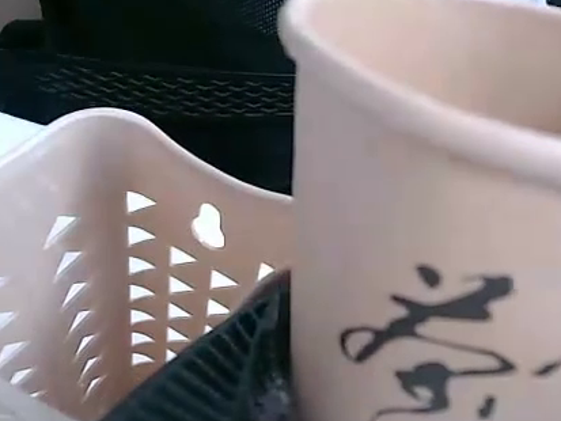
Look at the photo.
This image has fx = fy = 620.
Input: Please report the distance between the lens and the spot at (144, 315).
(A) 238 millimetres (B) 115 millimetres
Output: A
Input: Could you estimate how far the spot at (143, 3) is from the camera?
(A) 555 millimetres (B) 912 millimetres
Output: A
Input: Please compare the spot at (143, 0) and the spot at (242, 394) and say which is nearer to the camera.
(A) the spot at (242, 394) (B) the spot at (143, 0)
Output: A
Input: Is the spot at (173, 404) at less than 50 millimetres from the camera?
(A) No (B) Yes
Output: A
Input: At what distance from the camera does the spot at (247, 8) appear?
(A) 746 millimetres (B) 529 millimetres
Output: B
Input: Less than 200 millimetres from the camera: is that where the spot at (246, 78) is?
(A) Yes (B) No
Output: B
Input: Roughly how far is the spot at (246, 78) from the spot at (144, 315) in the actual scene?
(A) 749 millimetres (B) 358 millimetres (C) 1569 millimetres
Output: B
